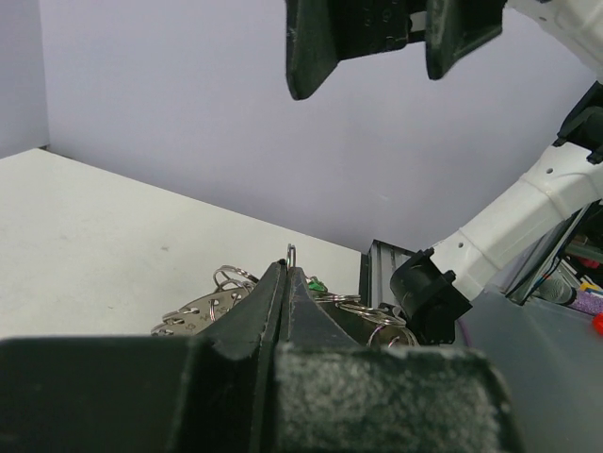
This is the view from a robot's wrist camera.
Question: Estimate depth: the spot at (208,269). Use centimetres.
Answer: 56.8 centimetres.

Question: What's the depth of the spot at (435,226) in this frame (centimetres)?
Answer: 74.0 centimetres.

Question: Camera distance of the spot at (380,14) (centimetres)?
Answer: 19.9 centimetres.

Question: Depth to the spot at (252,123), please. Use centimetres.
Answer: 71.3 centimetres.

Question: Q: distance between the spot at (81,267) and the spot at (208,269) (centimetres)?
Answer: 17.2 centimetres.

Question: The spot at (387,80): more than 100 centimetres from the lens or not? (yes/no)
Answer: No.

